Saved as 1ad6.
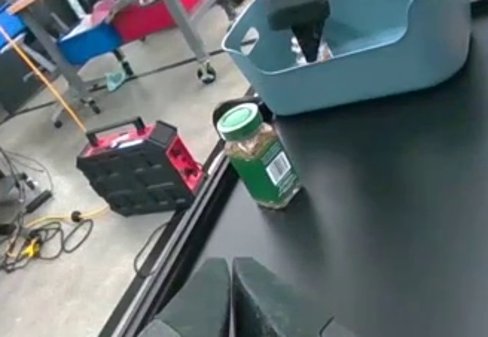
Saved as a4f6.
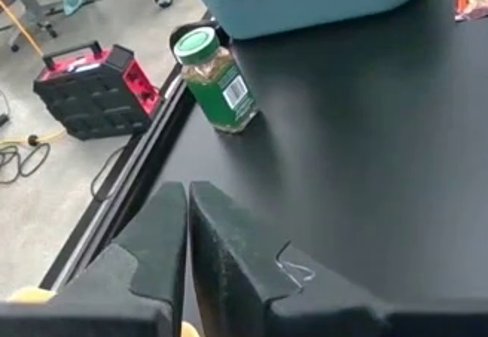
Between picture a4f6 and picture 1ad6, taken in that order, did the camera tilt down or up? Up
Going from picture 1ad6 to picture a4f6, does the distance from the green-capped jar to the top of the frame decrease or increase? Decrease
